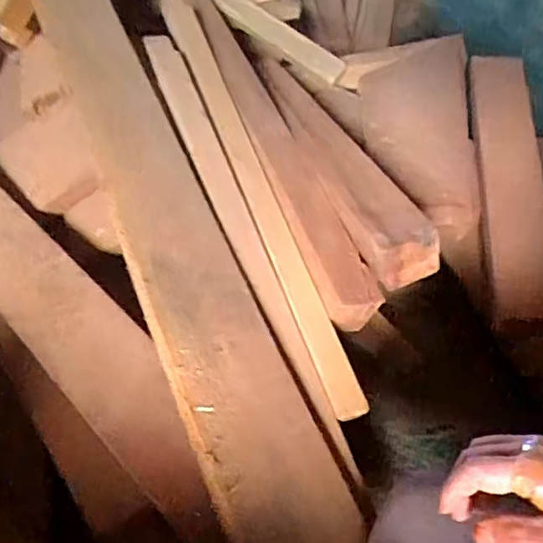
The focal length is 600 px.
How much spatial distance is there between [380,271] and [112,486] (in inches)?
15.38

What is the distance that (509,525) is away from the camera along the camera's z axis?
415mm

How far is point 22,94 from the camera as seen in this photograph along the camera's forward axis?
105.7 cm

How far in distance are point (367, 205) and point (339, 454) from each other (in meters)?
0.306

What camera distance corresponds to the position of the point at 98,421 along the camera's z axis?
2.299 ft

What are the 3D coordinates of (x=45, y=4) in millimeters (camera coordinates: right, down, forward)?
(-343, -406, 930)

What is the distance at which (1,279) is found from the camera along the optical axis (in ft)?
2.624

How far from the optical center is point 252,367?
648 millimetres

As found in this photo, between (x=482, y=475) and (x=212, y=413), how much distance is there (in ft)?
0.889

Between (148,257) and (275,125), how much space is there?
13.34 inches

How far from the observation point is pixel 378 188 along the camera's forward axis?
2.529ft

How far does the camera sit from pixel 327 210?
772 millimetres

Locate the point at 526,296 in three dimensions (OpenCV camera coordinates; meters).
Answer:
(0.491, 0.049, 1.146)

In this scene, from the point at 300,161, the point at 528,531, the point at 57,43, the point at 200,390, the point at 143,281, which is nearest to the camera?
the point at 528,531

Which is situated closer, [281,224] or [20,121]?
[281,224]

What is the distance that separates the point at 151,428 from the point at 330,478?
209 millimetres

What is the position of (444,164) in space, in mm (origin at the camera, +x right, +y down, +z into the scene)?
(277, -173, 962)

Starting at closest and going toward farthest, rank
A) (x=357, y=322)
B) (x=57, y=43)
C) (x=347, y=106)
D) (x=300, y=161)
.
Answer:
(x=357, y=322) → (x=300, y=161) → (x=57, y=43) → (x=347, y=106)

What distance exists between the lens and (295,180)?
32.60 inches

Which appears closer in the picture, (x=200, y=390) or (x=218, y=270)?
(x=200, y=390)

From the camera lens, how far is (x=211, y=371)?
2.059 ft

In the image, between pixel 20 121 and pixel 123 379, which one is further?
pixel 20 121

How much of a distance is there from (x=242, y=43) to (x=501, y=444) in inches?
35.73
